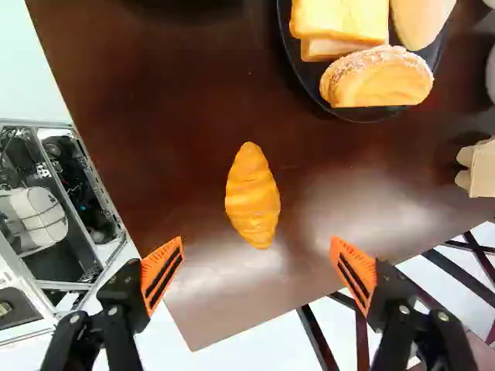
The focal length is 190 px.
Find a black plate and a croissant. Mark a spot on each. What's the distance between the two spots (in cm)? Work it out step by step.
Black plate: pixel (308, 71), depth ≈ 22.0 cm
Croissant: pixel (251, 192), depth ≈ 20.9 cm
Gap across the image ≈ 16.1 cm
Depth gap = 22.0 − 20.9 = 1.1 cm
Distance = √(gap across the image² + depth gap²) = √(16.1² + 1.1²) = 16.1 cm
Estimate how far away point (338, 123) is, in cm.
25.7
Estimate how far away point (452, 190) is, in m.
0.357
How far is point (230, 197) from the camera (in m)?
0.217
